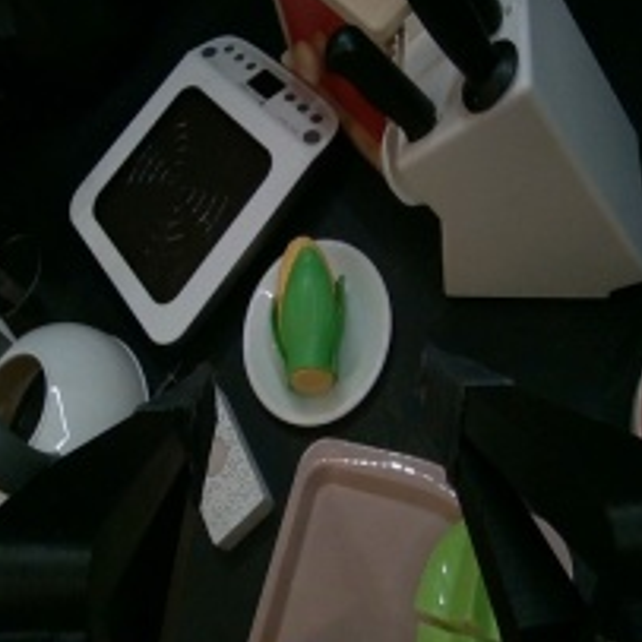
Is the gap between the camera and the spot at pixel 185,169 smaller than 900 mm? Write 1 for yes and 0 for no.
1

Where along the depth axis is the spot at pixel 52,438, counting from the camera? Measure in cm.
about 28.4 cm

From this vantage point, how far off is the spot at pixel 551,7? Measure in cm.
about 23.8 cm

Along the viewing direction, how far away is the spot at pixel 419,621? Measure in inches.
about 9.6 in

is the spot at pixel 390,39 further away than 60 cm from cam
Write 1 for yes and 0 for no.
0

